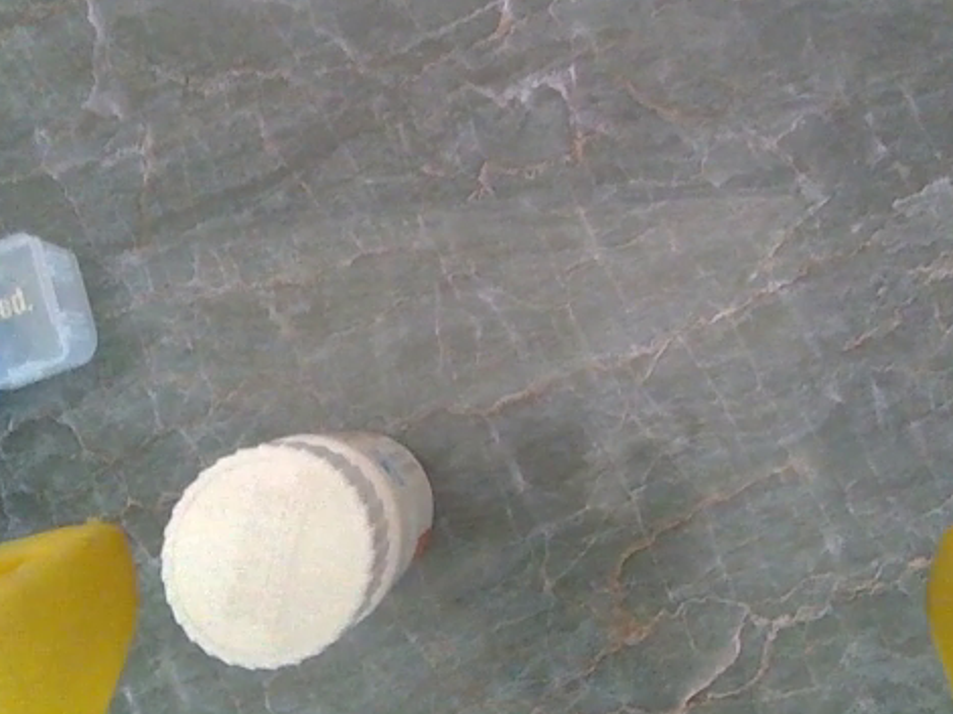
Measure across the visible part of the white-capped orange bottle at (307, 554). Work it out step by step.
Real span ≈ 4.0 cm
Edges: (228, 456), (361, 620)
Span in pixels = √((361 − 228)² + (620 − 456)²) = 211 px
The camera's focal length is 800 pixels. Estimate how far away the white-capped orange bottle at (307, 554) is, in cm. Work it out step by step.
Distance = focal length × real span ÷ span in pixels = 800 × 4.0 ÷ 211 = 15.2 cm
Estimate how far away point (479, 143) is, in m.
0.25
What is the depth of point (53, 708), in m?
0.08
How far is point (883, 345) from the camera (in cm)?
23.8
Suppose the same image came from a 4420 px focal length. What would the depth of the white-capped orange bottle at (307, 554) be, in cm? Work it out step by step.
Distance = focal length × real span ÷ span in pixels = 4420 × 4.0 ÷ 211 = 83.8 cm
